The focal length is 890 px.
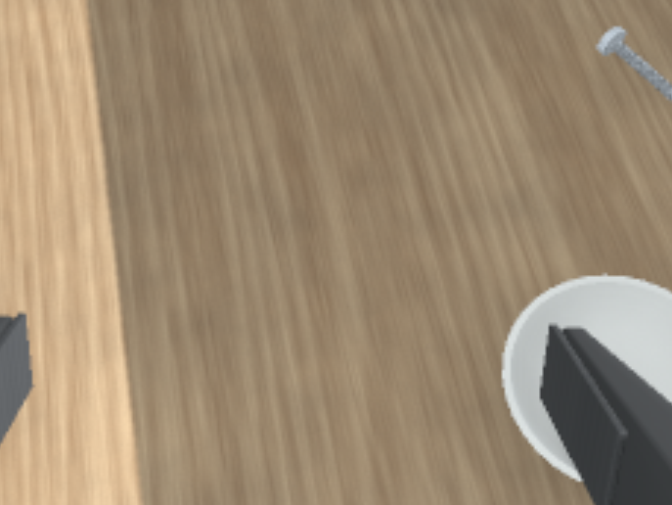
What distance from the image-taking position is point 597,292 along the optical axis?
14.28 inches

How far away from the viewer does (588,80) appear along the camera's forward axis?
17.23 inches

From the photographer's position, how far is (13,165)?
418 mm

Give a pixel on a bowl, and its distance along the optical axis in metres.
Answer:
(641,339), 0.366 metres

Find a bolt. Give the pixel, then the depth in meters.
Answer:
(635, 60), 0.431 meters

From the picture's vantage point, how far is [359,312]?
380 millimetres

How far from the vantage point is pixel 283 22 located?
1.504 ft

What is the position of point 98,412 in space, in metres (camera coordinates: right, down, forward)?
(-0.098, 0.066, 0.359)

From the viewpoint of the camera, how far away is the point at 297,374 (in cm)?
36.7

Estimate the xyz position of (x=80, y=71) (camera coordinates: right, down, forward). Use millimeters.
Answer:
(-128, -90, 445)

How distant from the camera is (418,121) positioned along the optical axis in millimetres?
427

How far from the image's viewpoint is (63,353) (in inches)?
14.64
